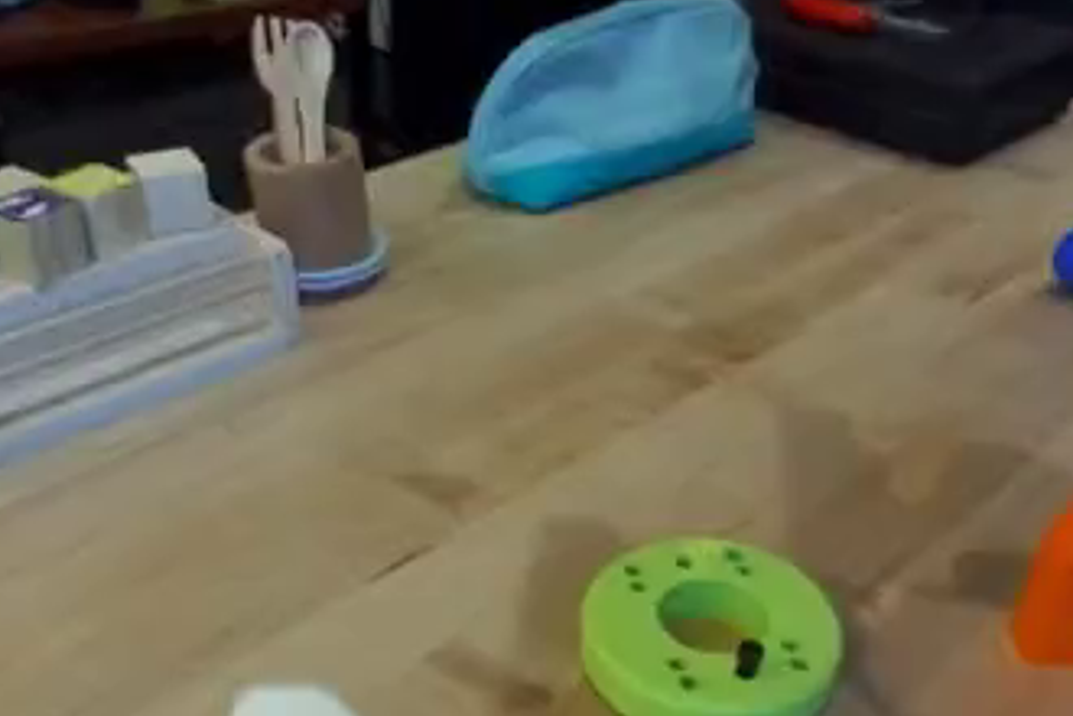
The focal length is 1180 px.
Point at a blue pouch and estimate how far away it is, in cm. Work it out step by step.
Location: (622, 92)
Edge pixels: (583, 18), (632, 180)
Size in the image = sqrt((632 - 583)^2 + (180 - 18)^2) = 169 px
Physical size: about 9.7 cm
Distance from the camera = focal length * physical size / size in the image = 1180 * 9.7 / 169 = 67.7 cm
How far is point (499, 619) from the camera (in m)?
0.428
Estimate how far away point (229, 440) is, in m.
0.515
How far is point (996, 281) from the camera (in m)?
0.654
